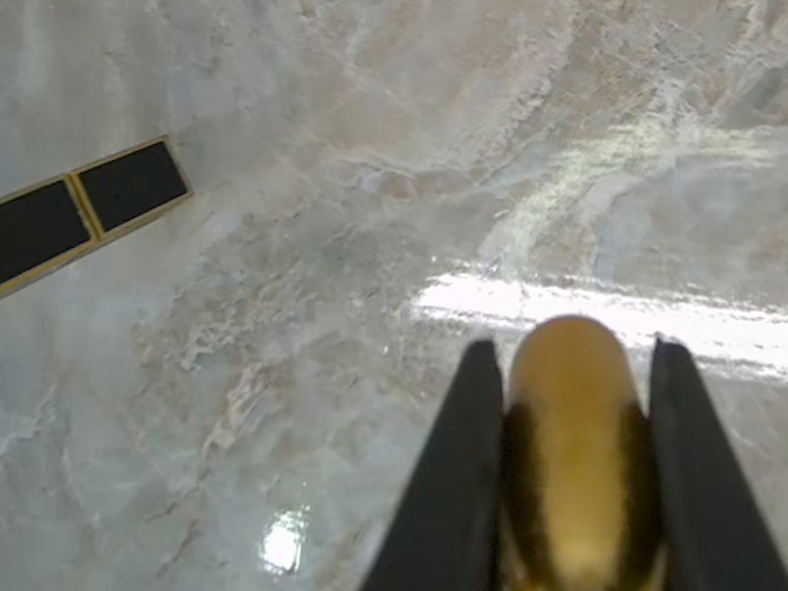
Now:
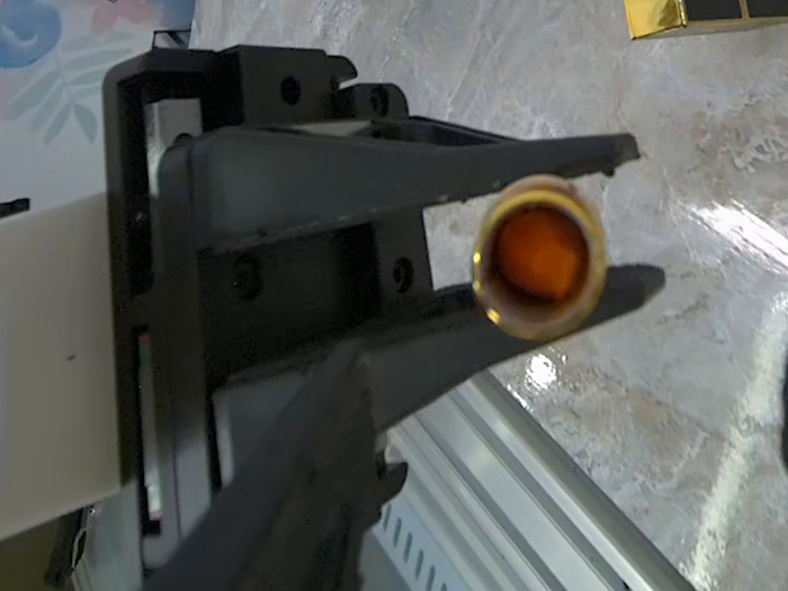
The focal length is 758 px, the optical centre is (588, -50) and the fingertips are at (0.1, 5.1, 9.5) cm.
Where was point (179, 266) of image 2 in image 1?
out of view
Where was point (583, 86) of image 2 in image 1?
[6, 341]
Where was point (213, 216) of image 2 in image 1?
out of view
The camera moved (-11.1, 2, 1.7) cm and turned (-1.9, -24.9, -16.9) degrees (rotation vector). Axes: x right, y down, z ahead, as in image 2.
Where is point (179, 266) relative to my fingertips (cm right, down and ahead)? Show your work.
In image 1: out of view, so can't triangulate
Depth by eye ≈ 13.4 cm
Right of the camera ≈ -7.2 cm
Down from the camera ≈ 5.2 cm
From the fingertips = (right, down, depth) − fingertips = (-7.2, 5.2, 13.4) − (0.1, 5.1, 9.5) = (-7.3, 0.1, 3.9) cm
Is that point where the fingertips would close? no
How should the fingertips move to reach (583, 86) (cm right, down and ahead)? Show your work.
In image 1: (6, 341)
Lens distortion: small
Corrected for the turn = (6, 341) rotated by (1.9, 24.9, 16.9) degrees = (358, 131)
Disparity in x = 358 − 583 = -225 px
Pixels from centre = 358 − 588 = -230 px
Depth = (focal length × move right − pixels from centre × move ahead) ÷ disparity = (758 × (-11.1) − (-230) × 1.7) ÷ (-225) = (-8413.8 − (-391)) ÷ (-225) = -8022.8 ÷ (-225) = 35.7 cm
Right of the camera ≈ -0.2 cm
Down from the camera ≈ 5.9 cm
From the fingertips = (right, down, depth) − fingertips = (-0.2, 5.9, 35.7) − (0.1, 5.1, 9.5) = (-0.3, 0.8, 26.2) cm
Is that point where the fingertips would close? no
